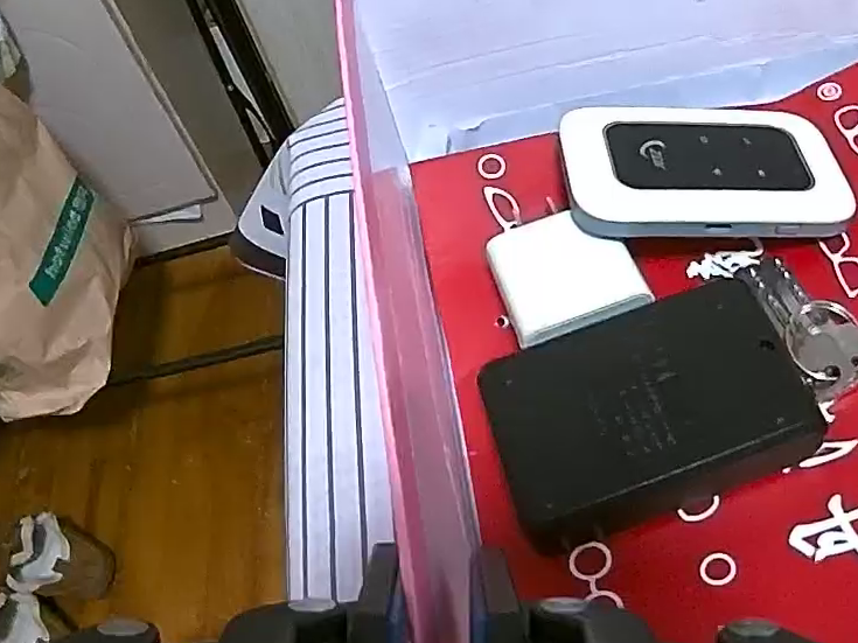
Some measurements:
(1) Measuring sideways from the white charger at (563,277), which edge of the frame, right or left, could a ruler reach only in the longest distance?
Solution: Left
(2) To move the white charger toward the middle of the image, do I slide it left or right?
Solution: Left
